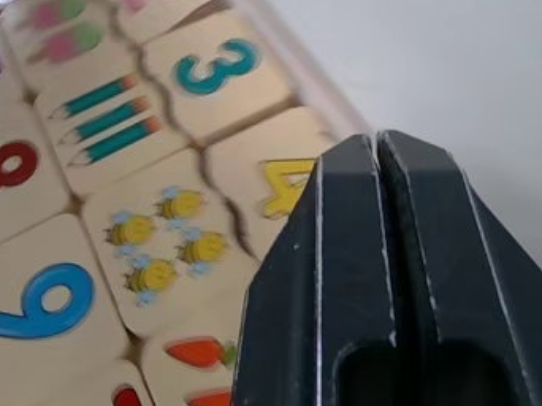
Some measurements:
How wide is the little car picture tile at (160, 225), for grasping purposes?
1.1 inches

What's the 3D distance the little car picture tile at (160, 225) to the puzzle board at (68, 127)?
1.4 inches

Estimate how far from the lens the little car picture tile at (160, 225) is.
5.0 inches

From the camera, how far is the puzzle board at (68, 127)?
5.7 inches

